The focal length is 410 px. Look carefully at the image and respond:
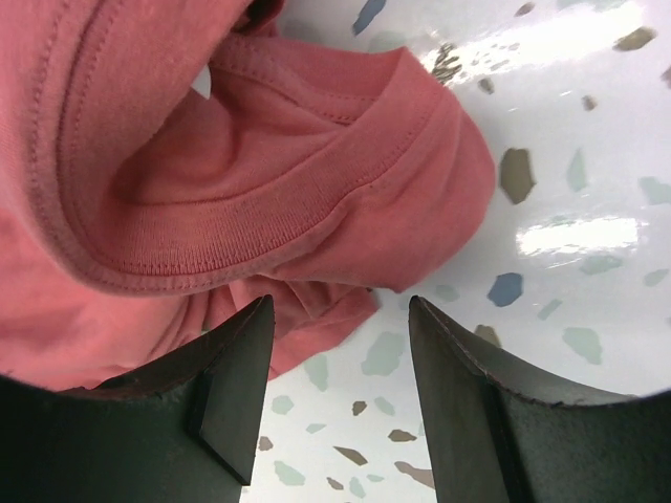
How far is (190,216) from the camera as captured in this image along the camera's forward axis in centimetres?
13.4

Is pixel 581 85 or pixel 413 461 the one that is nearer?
pixel 581 85

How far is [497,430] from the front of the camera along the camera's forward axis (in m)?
0.065

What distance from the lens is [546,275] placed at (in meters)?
0.160

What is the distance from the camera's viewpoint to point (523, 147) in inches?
5.86

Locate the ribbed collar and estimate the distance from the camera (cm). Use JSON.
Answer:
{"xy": [263, 210], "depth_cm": 13.5}

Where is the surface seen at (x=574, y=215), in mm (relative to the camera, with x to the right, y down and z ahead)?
(85, -16, 151)

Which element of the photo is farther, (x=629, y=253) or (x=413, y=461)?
(x=413, y=461)

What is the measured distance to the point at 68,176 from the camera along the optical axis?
4.19 inches

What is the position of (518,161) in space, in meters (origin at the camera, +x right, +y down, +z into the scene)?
(0.064, -0.035, 0.151)

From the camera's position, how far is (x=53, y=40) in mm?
90

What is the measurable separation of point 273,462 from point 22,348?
0.144 meters

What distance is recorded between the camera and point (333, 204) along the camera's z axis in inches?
5.47

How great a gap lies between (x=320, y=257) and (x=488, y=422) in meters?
0.089

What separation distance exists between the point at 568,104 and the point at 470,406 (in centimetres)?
11.5

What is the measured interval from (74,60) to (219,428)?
8.8 cm

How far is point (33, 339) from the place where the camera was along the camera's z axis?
206 mm

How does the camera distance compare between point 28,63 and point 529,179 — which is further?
point 529,179
